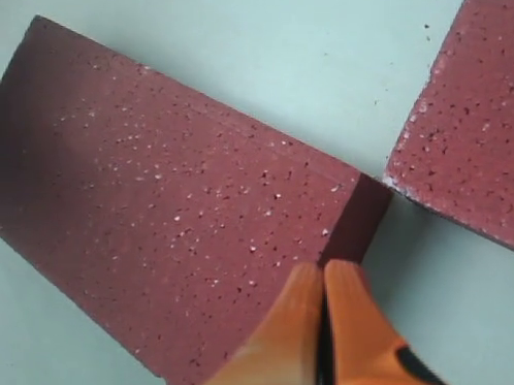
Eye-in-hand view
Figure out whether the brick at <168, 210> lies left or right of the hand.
Left.
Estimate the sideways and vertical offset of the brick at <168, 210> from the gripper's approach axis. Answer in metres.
Left by 0.072 m and down by 0.029 m.
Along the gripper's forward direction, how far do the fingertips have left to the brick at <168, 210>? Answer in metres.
Approx. 0.113 m.
